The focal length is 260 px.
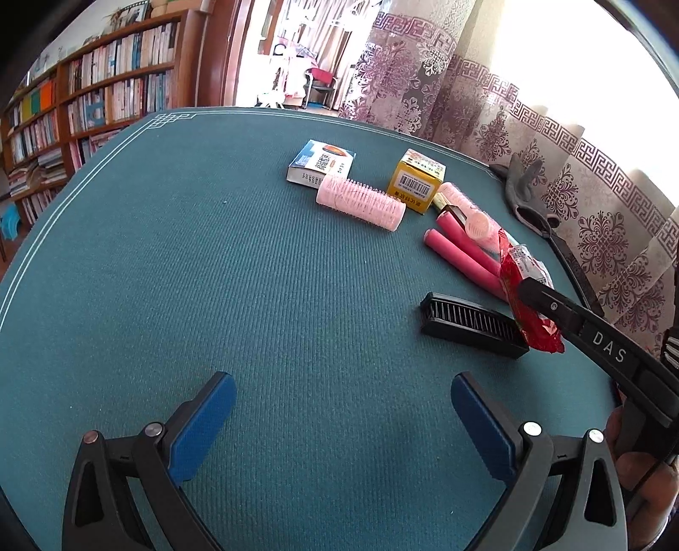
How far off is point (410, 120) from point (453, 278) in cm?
40.2

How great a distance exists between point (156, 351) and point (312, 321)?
0.300 ft

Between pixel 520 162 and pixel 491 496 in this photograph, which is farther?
pixel 520 162

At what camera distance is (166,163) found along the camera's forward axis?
20.5 cm

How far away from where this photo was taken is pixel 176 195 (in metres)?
0.181

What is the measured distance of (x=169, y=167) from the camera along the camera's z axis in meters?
0.202

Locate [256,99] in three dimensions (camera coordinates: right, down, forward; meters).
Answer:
(-1.117, -2.532, 2.464)

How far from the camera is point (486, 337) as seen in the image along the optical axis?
0.158m

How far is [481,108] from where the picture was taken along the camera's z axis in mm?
406

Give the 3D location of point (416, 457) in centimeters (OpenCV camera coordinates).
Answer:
(3.8, 8.3, 11.4)

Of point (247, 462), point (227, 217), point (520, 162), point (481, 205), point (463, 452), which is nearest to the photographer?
point (247, 462)

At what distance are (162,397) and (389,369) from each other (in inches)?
4.86

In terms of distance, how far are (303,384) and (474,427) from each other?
8.3 cm

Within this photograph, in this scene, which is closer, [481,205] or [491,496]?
[491,496]

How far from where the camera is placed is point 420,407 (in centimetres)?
13.2

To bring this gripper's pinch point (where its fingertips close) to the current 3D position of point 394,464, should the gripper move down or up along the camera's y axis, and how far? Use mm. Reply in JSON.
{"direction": "down", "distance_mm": 48}

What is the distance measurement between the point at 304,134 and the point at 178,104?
101.2cm

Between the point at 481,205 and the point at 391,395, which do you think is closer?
the point at 391,395

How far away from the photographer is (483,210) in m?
0.308

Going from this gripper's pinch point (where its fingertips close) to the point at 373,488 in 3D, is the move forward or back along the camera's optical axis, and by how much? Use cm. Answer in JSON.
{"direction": "back", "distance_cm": 3.0}

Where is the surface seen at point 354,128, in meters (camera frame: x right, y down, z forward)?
(0.017, -0.283, 0.367)

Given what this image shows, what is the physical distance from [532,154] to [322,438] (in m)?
0.667

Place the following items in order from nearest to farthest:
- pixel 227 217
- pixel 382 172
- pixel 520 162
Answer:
pixel 227 217 < pixel 382 172 < pixel 520 162

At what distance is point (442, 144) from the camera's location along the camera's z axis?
0.486m

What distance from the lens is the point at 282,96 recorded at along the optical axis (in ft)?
8.502

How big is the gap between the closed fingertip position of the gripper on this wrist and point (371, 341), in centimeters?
2.7

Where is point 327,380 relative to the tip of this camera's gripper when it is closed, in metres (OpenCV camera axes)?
(-0.008, 0.008, -0.001)
